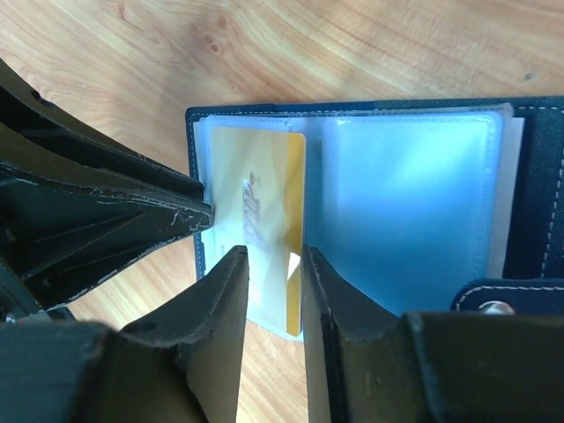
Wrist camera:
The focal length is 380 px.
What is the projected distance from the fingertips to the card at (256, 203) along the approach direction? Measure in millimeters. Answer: About 22 millimeters
